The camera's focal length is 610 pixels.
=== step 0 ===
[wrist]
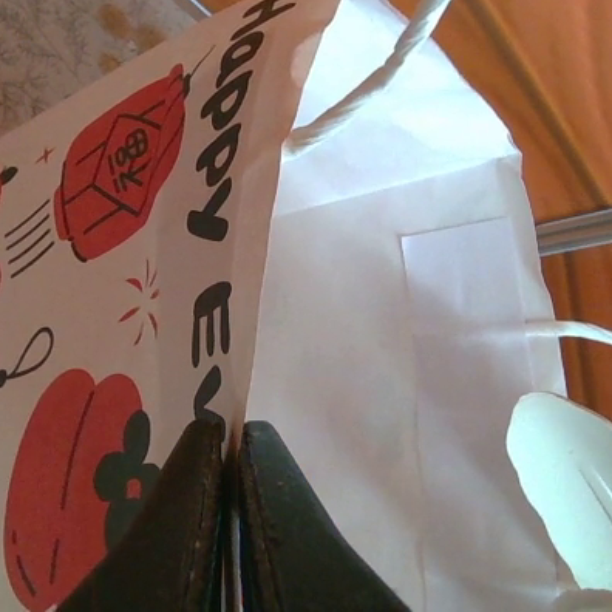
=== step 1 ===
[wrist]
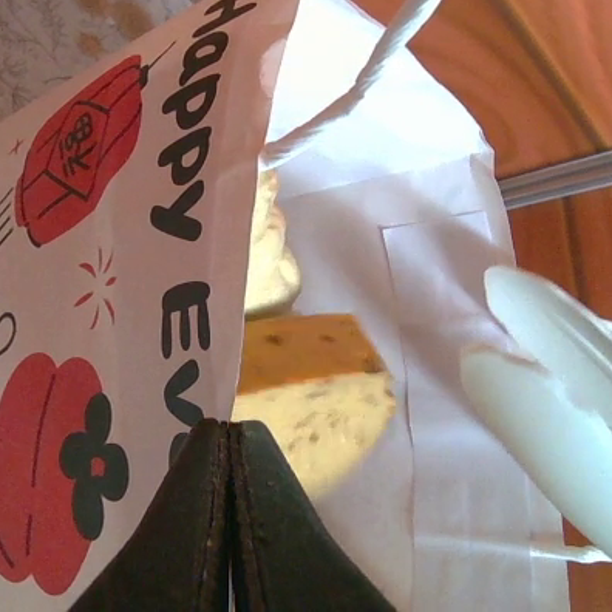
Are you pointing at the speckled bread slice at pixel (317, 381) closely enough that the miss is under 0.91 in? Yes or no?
no
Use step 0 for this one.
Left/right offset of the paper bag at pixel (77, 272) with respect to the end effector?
left by 1.4 in
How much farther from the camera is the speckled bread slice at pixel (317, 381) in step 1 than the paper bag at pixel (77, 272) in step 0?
0.9 in
